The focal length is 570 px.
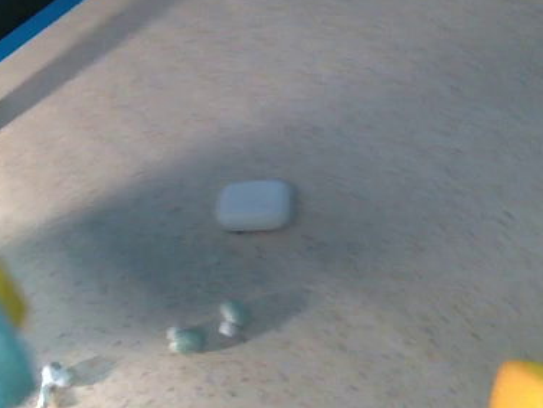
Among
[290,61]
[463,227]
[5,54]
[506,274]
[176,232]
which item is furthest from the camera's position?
[5,54]

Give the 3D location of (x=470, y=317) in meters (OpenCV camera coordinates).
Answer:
(0.126, 0.073, 0.382)

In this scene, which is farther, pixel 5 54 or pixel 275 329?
pixel 5 54

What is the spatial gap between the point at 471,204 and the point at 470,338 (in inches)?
4.08

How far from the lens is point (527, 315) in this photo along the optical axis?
0.377 m

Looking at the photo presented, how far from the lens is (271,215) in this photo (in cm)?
44.1

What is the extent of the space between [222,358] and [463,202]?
208 millimetres

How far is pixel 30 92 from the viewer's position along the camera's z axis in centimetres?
63.8

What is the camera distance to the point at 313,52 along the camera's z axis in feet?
1.865

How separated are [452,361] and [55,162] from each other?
1.333 feet

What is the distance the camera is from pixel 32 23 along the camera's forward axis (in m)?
0.743

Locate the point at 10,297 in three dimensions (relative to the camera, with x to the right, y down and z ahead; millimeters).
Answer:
(-94, 34, 195)

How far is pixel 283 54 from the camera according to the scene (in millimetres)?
577

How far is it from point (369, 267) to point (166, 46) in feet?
1.188

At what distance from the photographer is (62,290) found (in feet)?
1.505

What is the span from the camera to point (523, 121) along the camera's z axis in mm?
465

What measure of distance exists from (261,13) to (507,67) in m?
0.263

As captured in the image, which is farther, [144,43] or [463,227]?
[144,43]

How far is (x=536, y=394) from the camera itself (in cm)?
8.8

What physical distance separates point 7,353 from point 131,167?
40.1 cm

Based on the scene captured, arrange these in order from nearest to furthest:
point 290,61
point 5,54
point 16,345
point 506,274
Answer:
point 16,345, point 506,274, point 290,61, point 5,54

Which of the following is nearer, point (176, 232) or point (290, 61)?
point (176, 232)

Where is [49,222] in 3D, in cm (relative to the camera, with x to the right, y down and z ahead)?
(-20.7, 1.8, 50.8)
